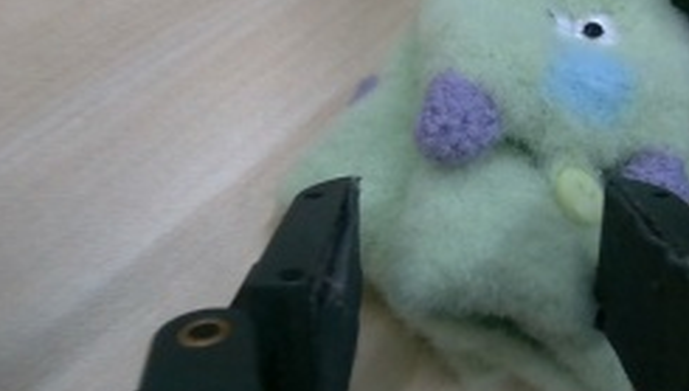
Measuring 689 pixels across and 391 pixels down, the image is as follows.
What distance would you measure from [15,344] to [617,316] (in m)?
0.098

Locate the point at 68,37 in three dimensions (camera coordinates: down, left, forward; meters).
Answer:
(-0.034, 0.059, 0.141)

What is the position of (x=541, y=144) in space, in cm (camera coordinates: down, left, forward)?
(-0.9, -3.7, 11.0)

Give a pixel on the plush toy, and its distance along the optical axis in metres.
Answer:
[535, 150], 0.111 metres

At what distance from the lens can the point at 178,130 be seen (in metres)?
0.137

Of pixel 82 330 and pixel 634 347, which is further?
pixel 82 330

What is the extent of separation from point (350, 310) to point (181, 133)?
6.6cm

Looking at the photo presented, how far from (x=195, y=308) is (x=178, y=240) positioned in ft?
0.046

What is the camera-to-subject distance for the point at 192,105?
140 mm

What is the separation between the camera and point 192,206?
5.10 inches

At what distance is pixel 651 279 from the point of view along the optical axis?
0.239ft

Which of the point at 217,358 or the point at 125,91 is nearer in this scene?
the point at 217,358

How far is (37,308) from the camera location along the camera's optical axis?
0.115 m

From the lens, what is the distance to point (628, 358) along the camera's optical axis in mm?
80

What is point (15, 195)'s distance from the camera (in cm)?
12.3

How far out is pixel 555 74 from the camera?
0.365 ft

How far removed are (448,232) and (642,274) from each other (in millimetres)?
37

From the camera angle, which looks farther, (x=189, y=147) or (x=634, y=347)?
(x=189, y=147)
